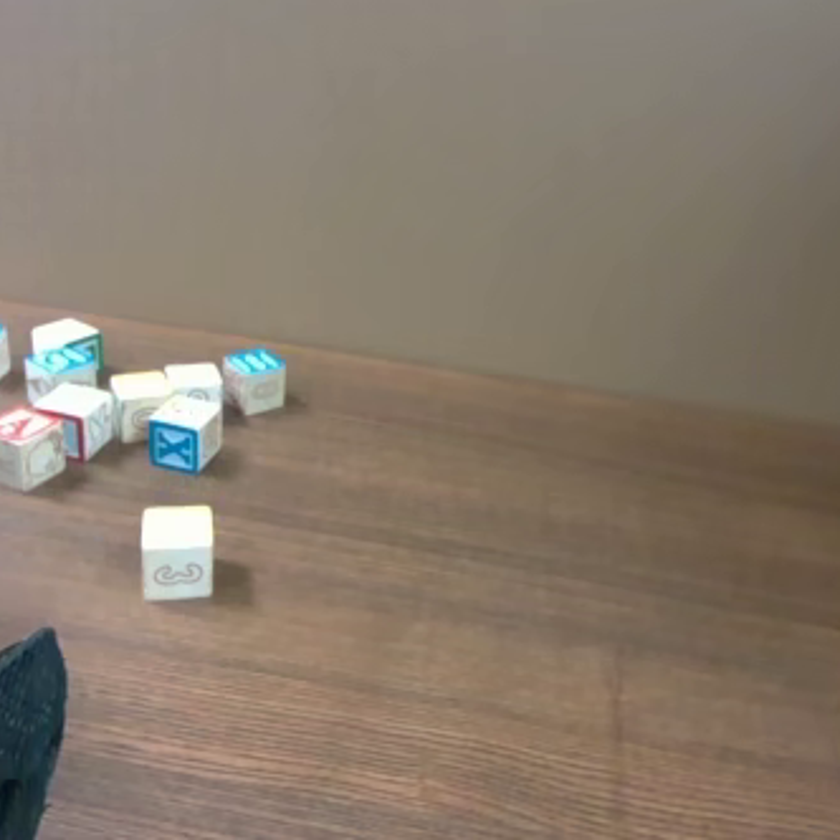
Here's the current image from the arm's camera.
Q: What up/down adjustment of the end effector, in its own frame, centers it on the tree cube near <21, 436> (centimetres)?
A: 12.8 centimetres down.
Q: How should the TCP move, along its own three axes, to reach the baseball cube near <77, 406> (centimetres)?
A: 21.4 centimetres to the left, 12.8 centimetres down, 33.1 centimetres forward.
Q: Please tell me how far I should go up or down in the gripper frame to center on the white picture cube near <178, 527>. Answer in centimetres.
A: 14.0 centimetres down.
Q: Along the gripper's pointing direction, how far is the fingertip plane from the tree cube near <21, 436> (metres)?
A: 0.297 metres.
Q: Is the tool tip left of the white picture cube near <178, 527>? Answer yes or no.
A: No.
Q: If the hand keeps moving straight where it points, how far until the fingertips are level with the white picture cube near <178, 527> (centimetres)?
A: 23.4 centimetres.
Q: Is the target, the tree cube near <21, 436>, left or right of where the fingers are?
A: Left.
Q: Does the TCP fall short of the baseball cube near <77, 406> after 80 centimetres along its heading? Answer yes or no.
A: No.
